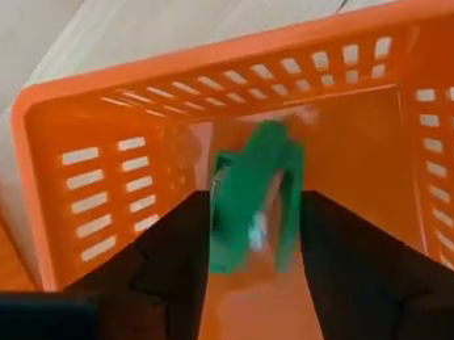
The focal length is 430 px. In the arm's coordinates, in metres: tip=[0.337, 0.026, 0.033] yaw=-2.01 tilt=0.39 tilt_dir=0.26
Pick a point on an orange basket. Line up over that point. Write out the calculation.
Orange basket: at (446, 145)
Spot straight below the gripper: (252, 210)
Offset right in the picture ≈ 0.049 m
Offset up in the picture ≈ 0.016 m
Picture right, in the arm's axes = (cos(yaw), sin(yaw)) = (cos(-2.01), sin(-2.01)) = (-0.425, -0.905)
Picture up, in the arm's axes = (-sin(yaw), cos(yaw)) = (0.905, -0.425)
Move = offset right × picture right + offset up × picture up = 0.049 × (-0.425, -0.905) + 0.016 × (0.905, -0.425) = (-0.006, -0.051) m
Goal = tip + move = (0.337, 0.026) + (-0.006, -0.051) = (0.331, -0.025) m
Distance to move = √((-0.006)² + (-0.051)²) = 0.051 m
Lined up to begin with (within 0.02 m)? 0.051 ≥ 0.02, so no
